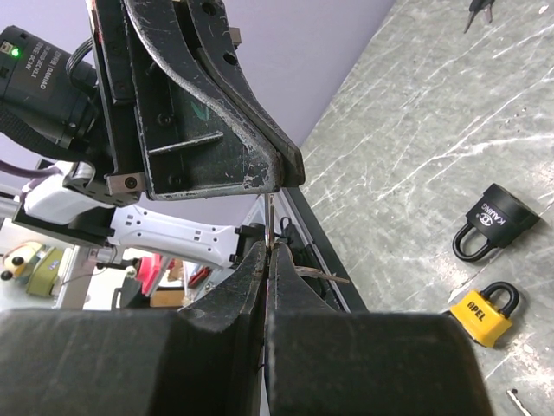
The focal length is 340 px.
Scanning the image from left to right, would you reach the yellow lock after or before the gripper?
after
If you had to point to where the black padlock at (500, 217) isn't, would you point right or left of centre?
left
If someone slid the black padlock farther out on the gripper's same side, would it move left or right as seen by the camera?
right
